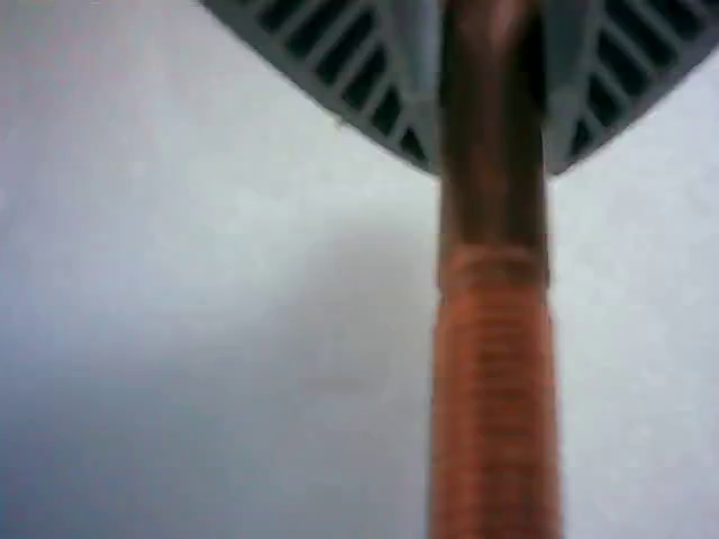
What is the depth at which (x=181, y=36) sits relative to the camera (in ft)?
0.49

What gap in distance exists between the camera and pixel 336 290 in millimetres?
176

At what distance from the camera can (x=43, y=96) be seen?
0.17 metres

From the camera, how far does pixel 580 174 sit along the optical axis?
0.14 m

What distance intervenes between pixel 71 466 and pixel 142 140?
0.16 m

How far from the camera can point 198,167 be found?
16.7 centimetres

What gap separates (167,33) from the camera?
0.15 metres

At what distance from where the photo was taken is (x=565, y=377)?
168mm

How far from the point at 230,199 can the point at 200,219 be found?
0.048 ft

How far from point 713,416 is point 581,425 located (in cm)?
3.9

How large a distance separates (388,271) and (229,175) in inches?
2.38

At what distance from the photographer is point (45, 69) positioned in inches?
6.46

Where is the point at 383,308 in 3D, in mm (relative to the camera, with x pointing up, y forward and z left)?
(-13, 174, -8)

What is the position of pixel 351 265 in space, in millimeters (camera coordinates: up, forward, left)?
(1, 170, 3)
